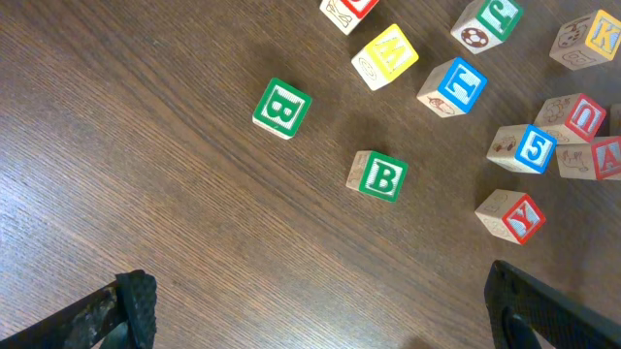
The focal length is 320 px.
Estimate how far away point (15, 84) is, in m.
0.204
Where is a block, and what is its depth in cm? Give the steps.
Position in the image: (386, 56)
Edge pixels: (362, 76), (407, 41)
Size in the image = √((407 - 362)² + (76 - 41)²) = 57 px
Physical size ≈ 3.9 cm
Distance = focal length × physical size / size in the image = 320 × 3.9 / 57 = 21.9 cm
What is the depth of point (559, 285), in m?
0.289
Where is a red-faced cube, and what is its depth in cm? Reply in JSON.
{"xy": [509, 214], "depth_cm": 24.1}
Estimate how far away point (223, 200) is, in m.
0.232
